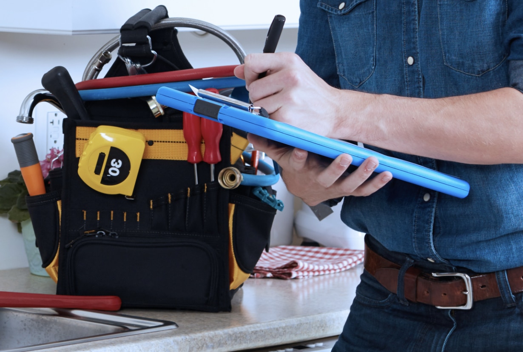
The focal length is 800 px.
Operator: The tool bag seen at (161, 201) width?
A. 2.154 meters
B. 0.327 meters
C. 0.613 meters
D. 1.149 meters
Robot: B.
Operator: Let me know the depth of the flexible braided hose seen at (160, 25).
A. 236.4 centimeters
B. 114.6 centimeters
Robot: B.
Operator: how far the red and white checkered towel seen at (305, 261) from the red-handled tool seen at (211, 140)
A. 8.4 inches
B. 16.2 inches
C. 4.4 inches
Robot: B.
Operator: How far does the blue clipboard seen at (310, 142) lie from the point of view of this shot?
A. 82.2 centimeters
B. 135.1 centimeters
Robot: A.
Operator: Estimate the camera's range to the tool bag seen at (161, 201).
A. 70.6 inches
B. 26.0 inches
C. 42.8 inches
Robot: C.
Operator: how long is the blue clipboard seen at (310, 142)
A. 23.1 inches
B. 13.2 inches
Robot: B.
